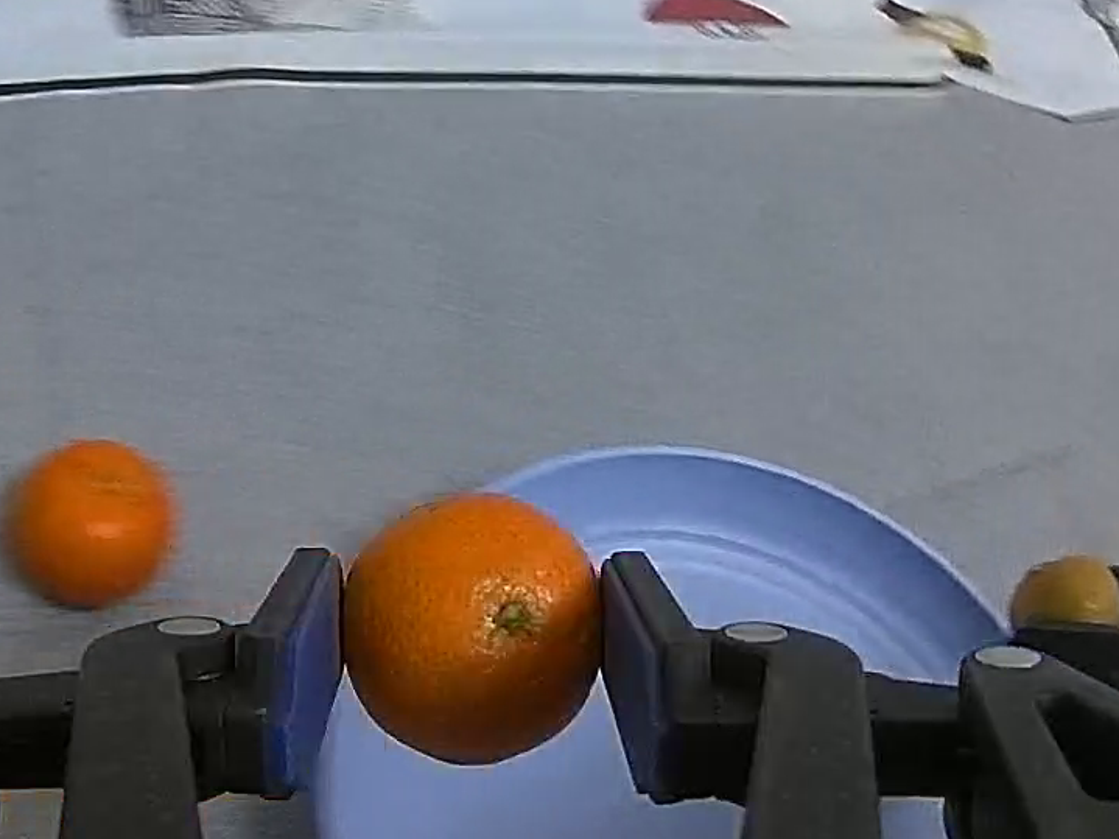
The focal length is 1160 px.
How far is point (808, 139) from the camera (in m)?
0.488
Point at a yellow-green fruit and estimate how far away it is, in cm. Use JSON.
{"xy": [1074, 589], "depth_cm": 21.6}
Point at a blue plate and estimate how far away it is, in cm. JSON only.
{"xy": [746, 539], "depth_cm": 31.4}
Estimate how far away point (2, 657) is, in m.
0.241
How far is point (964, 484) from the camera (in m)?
0.367
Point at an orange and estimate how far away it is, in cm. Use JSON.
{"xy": [470, 603], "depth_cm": 14.0}
